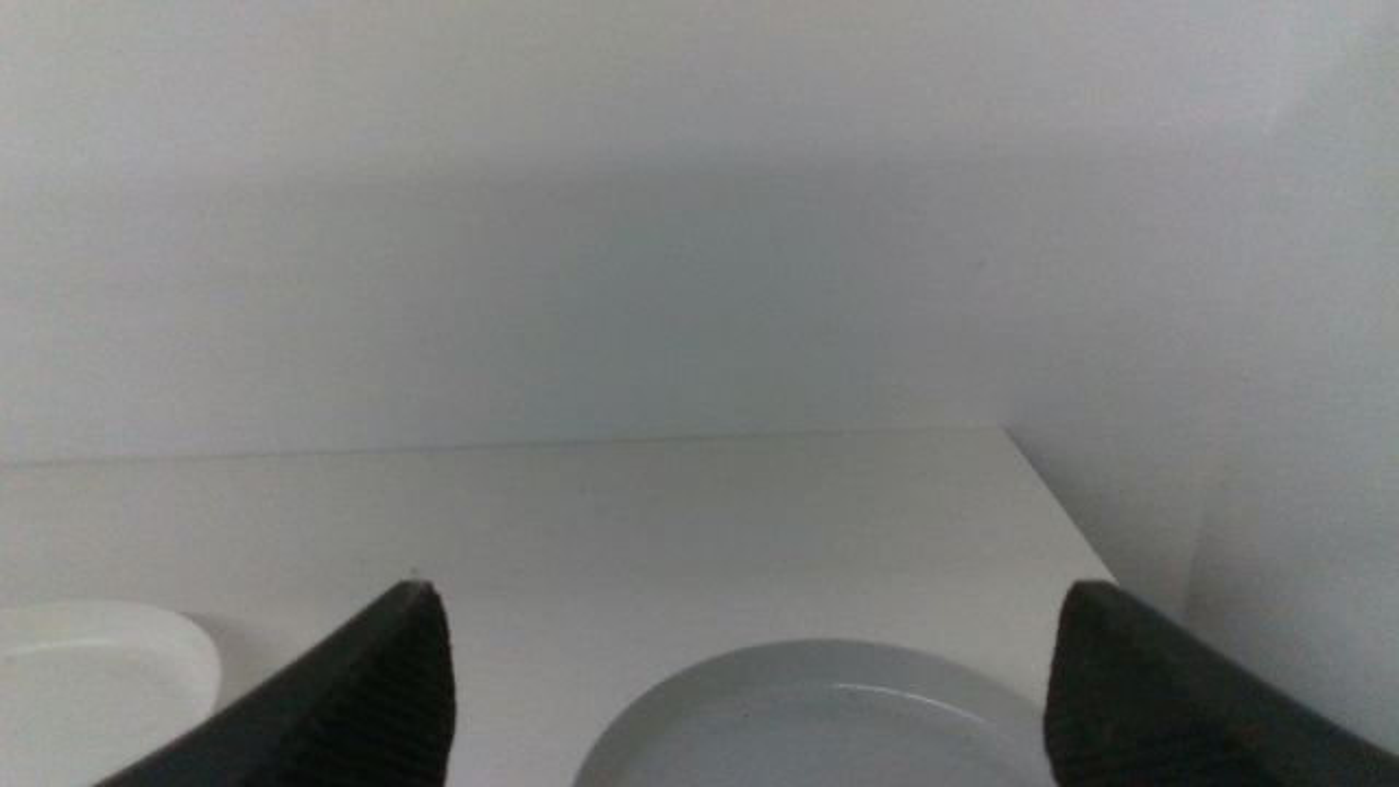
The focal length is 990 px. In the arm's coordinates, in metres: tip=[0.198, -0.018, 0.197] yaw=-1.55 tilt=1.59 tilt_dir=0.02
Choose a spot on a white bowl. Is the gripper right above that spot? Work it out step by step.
White bowl: at (90, 654)
Spot straight below the gripper: below the picture
Offset right in the picture ≈ -0.288 m
Offset up in the picture ≈ 0.282 m
Picture right, in the arm's axes = (cos(yaw), sin(yaw)) = (cos(-1.55), sin(-1.55)) = (0.021, -1.000)
Picture up, in the arm's axes = (-sin(yaw), cos(yaw)) = (1.000, 0.021)
Move = offset right · picture right + offset up · picture up = -0.288 · (0.021, -1.000) + 0.282 · (1.000, 0.021) = (0.276, 0.294) m
Target = tip + move = (0.198, -0.018) + (0.276, 0.294) = (0.474, 0.276) m
Distance to move = √(0.276² + 0.294²) = 0.403 m
Lined up (within 0.02 m)? 0.403 ≥ 0.02, so no
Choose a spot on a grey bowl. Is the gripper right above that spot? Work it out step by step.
Grey bowl: at (831, 711)
Spot straight below the gripper: below the picture
Offset right in the picture ≈ 0.041 m
Offset up in the picture ≈ 0.234 m
Picture right, in the arm's axes = (cos(yaw), sin(yaw)) = (cos(-1.55), sin(-1.55)) = (0.021, -1.000)
Picture up, in the arm's axes = (-sin(yaw), cos(yaw)) = (1.000, 0.021)
Move = offset right · picture right + offset up · picture up = 0.041 · (0.021, -1.000) + 0.234 · (1.000, 0.021) = (0.235, -0.036) m
Target = tip + move = (0.198, -0.018) + (0.235, -0.036) = (0.433, -0.054) m
Distance to move = √(0.235² + (-0.036)²) = 0.238 m
Lined up (within 0.02 m)? 0.238 ≥ 0.02, so no
